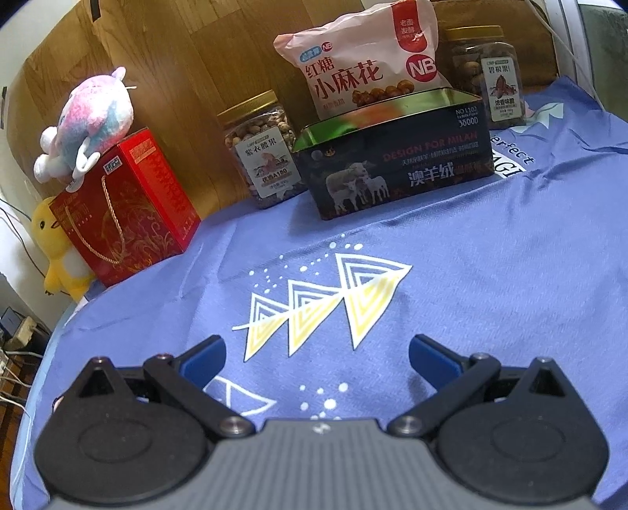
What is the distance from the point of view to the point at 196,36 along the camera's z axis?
316 mm

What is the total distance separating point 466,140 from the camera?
0.806 ft

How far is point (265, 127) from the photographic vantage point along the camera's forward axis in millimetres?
354

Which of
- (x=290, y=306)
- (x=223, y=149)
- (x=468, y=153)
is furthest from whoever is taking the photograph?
(x=223, y=149)

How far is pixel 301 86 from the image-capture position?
39.2cm

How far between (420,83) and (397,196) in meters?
0.183

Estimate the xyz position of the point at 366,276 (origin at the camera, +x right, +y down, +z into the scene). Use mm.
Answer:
(35, 5, 223)

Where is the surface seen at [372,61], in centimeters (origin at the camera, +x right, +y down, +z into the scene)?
(6.8, -27.9, 31.4)

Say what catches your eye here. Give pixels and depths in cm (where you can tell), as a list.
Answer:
- yellow lid [475, 33]
- yellow plush chick [55, 251]
- wood-grain panel [188, 79]: 36.2 cm
- blue cloth [491, 275]: 17.8 cm

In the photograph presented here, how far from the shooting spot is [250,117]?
34.8cm

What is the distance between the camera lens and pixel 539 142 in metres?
0.273

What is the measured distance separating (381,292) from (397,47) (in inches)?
13.45

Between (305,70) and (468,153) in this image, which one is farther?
(305,70)

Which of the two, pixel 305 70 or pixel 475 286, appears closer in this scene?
pixel 475 286

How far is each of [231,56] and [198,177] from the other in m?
0.223

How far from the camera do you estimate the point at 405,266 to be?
0.215 metres

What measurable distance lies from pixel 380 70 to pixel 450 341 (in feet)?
1.142

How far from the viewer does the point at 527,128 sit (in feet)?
0.991
